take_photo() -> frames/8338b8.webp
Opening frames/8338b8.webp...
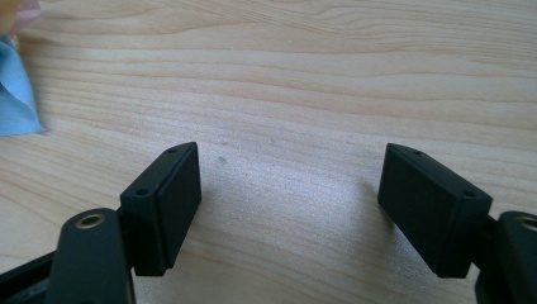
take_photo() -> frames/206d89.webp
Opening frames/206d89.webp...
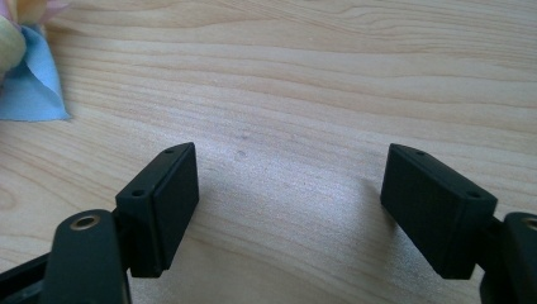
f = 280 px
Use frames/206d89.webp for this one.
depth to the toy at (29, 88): 0.13 m
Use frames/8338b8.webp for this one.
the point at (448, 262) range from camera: 0.06 m
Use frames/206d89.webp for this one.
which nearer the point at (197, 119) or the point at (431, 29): The point at (197, 119)
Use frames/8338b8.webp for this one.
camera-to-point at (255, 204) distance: 0.10 m
